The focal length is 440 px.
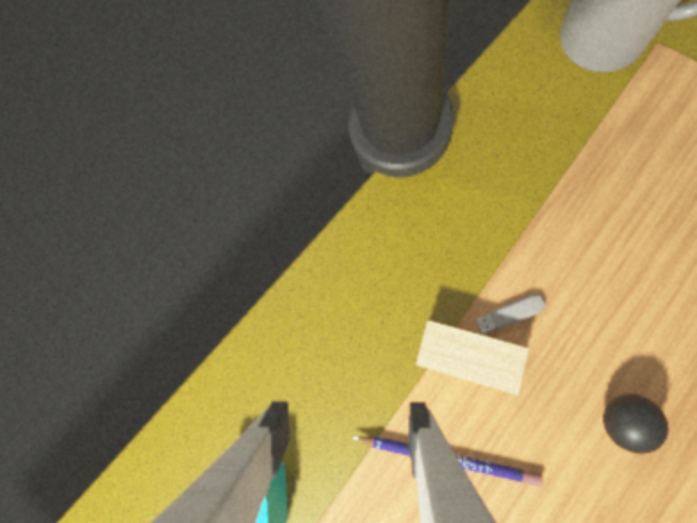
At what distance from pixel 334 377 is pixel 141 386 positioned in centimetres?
102.0

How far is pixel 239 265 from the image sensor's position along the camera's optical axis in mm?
1212

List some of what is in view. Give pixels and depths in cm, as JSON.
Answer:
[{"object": "block", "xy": [473, 357], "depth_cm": 31.6}, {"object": "USB stick", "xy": [510, 313], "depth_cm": 33.6}, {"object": "ball", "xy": [635, 423], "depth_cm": 27.9}, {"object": "pen", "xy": [466, 461], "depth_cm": 32.2}]

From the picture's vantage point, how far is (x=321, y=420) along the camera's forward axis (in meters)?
0.357

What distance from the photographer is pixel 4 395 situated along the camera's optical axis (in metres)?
1.266

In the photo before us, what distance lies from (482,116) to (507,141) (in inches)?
1.25

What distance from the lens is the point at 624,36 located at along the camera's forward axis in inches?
12.85

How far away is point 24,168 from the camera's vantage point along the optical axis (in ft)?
4.601

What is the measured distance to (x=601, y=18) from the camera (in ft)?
1.054

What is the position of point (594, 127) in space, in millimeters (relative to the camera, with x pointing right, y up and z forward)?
(209, 111, 361)

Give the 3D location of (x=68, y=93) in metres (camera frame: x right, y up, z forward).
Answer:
(-0.862, 0.516, 1.427)

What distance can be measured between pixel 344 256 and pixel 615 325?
8.73 inches

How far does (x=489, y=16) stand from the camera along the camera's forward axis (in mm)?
1217

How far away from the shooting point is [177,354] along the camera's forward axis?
3.924 ft
